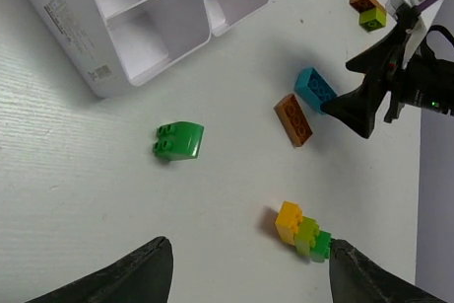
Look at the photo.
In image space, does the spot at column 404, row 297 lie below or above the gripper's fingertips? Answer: In the image, the spot at column 404, row 297 is below the gripper's fingertips.
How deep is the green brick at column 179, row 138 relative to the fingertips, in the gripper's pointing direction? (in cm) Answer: Roughly 19.4 cm ahead of the tips.
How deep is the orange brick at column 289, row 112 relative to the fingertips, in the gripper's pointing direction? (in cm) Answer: Roughly 32.7 cm ahead of the tips.
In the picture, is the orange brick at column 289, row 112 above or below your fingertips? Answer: In the picture, the orange brick at column 289, row 112 is above the fingertips.
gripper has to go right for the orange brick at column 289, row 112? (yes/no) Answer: Yes.
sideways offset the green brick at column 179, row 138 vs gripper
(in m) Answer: 0.074 m to the left.
